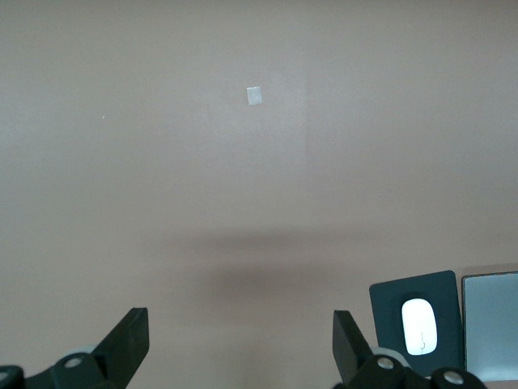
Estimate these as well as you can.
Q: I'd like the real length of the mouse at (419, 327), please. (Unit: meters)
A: about 0.105 m
